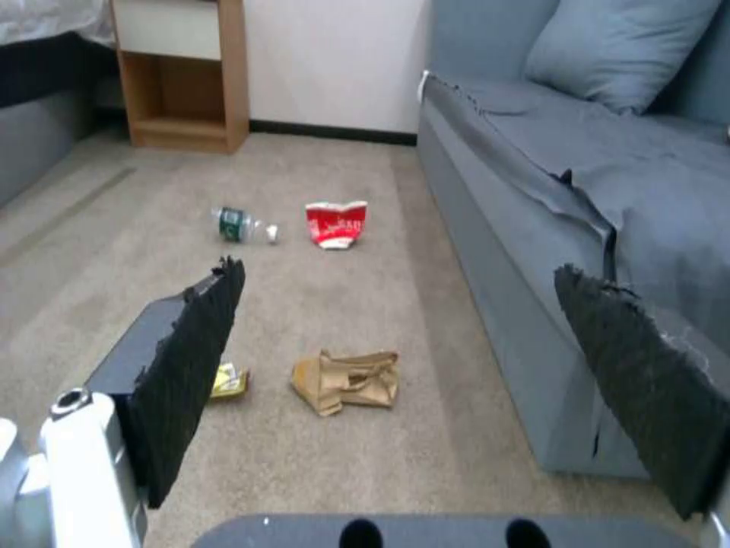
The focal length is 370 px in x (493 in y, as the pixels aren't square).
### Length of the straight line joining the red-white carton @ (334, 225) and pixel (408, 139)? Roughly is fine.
Approx. 98 cm.

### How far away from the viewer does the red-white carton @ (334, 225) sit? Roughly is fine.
Approx. 101 cm.

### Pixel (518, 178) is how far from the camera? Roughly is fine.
Approx. 60 cm.

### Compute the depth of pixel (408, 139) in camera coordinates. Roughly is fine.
Approx. 185 cm.

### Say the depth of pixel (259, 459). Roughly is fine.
Approx. 53 cm.

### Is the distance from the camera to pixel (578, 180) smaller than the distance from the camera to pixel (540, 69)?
Yes.

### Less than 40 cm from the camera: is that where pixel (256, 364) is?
No.

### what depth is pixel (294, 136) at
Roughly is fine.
Approx. 182 cm.

